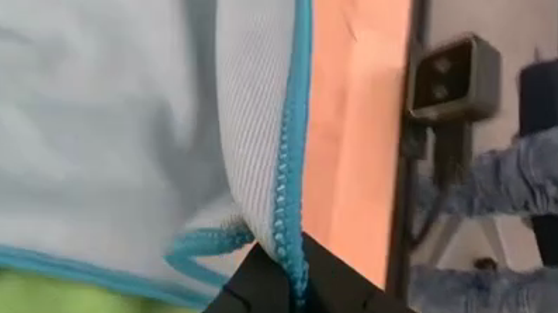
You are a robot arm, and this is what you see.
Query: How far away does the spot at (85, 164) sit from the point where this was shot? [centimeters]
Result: about 18.3 centimeters
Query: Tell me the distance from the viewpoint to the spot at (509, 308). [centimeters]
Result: about 83.1 centimeters
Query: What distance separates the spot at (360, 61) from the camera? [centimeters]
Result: about 28.7 centimeters
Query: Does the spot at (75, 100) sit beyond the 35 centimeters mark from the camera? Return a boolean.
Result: false
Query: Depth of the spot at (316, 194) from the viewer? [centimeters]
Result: about 25.3 centimeters
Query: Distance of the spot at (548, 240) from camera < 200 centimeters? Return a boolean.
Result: true
